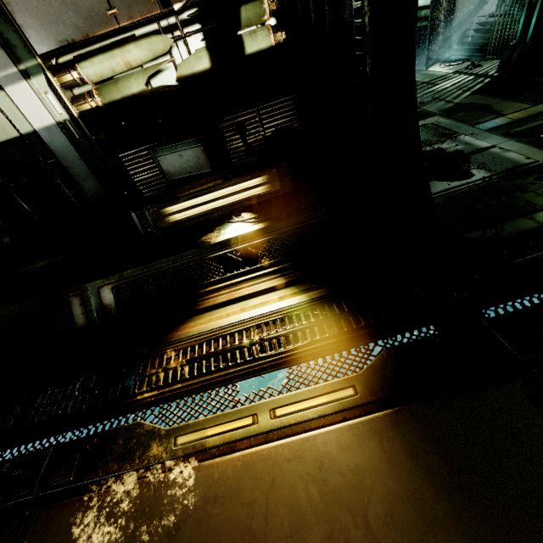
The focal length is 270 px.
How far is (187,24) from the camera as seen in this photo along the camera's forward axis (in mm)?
3416

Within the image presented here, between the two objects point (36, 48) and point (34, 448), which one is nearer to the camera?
point (34, 448)

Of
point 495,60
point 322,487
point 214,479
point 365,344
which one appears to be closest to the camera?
point 322,487

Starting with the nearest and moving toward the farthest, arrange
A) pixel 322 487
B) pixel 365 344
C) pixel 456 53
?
pixel 322 487, pixel 365 344, pixel 456 53

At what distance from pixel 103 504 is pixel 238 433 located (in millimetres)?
1038

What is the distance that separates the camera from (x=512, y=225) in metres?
2.75

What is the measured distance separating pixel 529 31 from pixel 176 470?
12.2 metres

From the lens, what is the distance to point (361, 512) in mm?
1522

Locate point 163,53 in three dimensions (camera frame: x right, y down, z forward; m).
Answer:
(-1.35, -2.73, 3.40)

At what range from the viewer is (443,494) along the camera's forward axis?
1489mm

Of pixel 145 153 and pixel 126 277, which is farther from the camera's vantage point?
pixel 145 153

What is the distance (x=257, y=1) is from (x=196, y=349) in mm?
4048

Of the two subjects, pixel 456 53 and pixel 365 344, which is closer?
pixel 365 344

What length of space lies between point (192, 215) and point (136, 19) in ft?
7.53

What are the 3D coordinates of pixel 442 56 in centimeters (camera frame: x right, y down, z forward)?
(668, -840, 1061)

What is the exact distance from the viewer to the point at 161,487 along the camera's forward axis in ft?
6.11

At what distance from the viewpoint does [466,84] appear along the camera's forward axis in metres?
7.96

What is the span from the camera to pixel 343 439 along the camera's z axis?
1792 mm

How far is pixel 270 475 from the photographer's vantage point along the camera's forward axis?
5.75ft

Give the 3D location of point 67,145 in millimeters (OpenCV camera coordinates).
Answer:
(-2890, -1785, 3846)

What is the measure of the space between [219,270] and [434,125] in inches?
188

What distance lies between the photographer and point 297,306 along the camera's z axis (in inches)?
105

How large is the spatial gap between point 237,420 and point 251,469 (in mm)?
319
